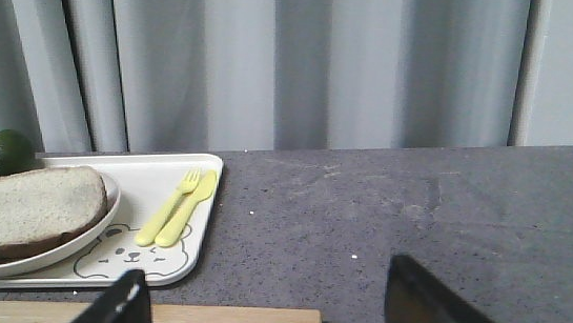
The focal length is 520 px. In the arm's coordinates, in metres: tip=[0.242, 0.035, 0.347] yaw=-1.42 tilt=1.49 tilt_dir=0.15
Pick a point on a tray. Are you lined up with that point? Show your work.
Tray: at (192, 236)
Spot straight below the gripper: below the image
Error right in the image ≈ -0.098 m
Error up in the image ≈ 0.367 m
Image right, in the arm's axes = (cos(yaw), sin(yaw)) = (cos(-1.42), sin(-1.42)) = (0.150, -0.989)
Image up, in the arm's axes = (-sin(yaw), cos(yaw)) = (0.989, 0.150)
Move = error right × image right + error up × image up = -0.098 × (0.150, -0.989) + 0.367 × (0.989, 0.150) = (0.348, 0.152) m
Target = tip + move = (0.242, 0.035) + (0.348, 0.152) = (0.590, 0.187) m
Distance to move = √(0.348² + 0.152²) = 0.380 m
Lined up (within 0.02 m)? 0.380 ≥ 0.02, so no
